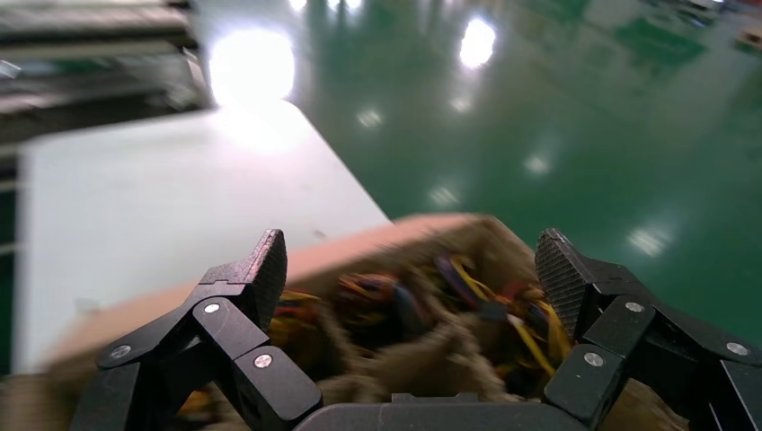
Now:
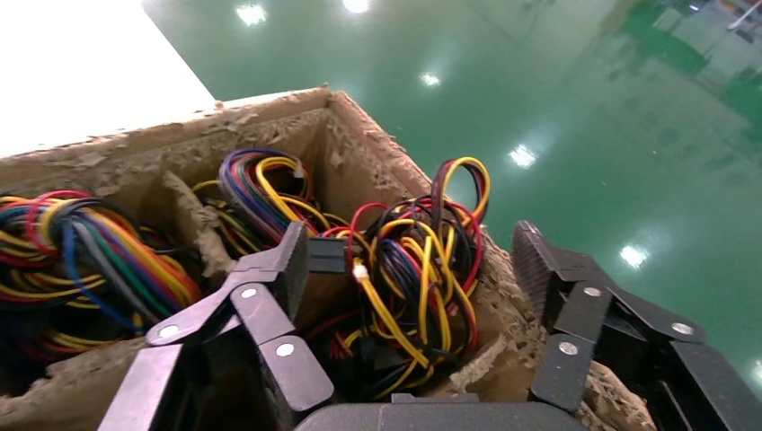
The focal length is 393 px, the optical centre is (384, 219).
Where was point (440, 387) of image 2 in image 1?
hidden
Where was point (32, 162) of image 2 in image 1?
[365, 254]
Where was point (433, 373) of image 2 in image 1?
hidden
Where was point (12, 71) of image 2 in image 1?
[265, 190]
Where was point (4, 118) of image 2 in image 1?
[264, 220]
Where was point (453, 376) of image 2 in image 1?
hidden
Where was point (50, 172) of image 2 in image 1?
[370, 259]
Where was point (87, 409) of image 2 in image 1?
[396, 369]
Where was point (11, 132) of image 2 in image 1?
hidden
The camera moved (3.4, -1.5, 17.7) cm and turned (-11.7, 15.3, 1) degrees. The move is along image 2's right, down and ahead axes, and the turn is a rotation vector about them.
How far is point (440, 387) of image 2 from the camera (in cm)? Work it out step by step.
In image 1: hidden, so can't triangulate
Depth ≈ 18.5 cm
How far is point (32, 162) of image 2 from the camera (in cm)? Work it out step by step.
In image 1: (365, 254)
Lens distortion: small
With the camera's turn undone = (365, 254) rotated by (11.7, -15.3, -1) degrees = (255, 174)
Parallax in x = 255 - 32 = 223 px
Pixels from centre = 255 - 384 = -129 px
Depth = (focal length × move right - pixels from centre × move ahead) / parallax = (393 × 3.4 - (-129) × 17.7) / 223 = (1336.2 - (-2283.3)) / 223 = 3619.5 / 223 = 16.2 cm
